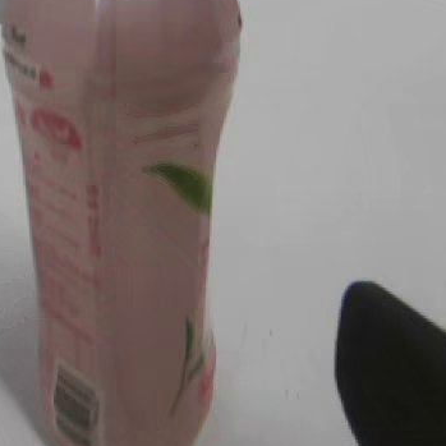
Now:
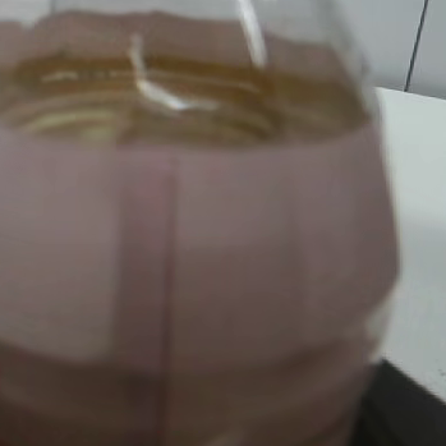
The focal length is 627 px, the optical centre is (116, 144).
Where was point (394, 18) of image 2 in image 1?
out of view
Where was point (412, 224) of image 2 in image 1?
out of view
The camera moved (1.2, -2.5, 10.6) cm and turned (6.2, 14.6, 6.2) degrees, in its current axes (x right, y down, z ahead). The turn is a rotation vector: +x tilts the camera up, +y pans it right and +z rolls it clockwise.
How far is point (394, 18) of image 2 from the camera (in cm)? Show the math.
Same point in image 1: out of view, so can't triangulate
Estimated depth ≈ 51.9 cm
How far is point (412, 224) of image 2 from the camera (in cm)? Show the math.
Same point in image 1: out of view, so can't triangulate
Estimated depth ≈ 33.8 cm
